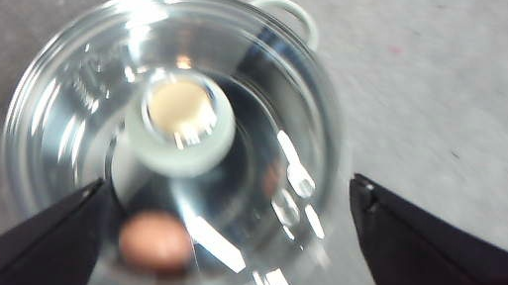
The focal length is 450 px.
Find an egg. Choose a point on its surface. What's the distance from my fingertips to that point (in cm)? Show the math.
Where the fingertips would meet: pixel (228, 191), depth ~ 13.3 cm
Egg: pixel (152, 242), depth ~ 33.5 cm
Ahead = object depth - fingertip depth = 33.5 - 13.3 = 20.2 cm
Right of the fingertips ~ -5.7 cm
Down from the fingertips ~ 7.9 cm
Distance = sqrt(ahead**2 + right**2 + down**2) = sqrt(20.2**2 + (-5.7)**2 + 7.9**2) = 22.4 cm
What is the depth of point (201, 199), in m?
0.42
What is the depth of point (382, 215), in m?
0.11
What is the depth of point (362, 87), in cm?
50.1
